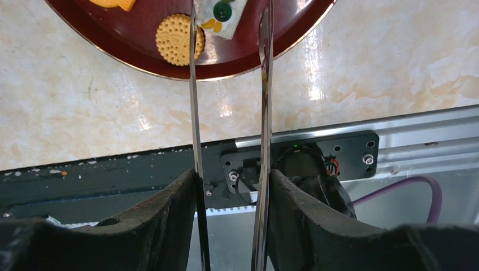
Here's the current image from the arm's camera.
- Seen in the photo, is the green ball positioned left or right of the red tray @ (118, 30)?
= right
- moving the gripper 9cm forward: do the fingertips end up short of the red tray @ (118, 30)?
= yep
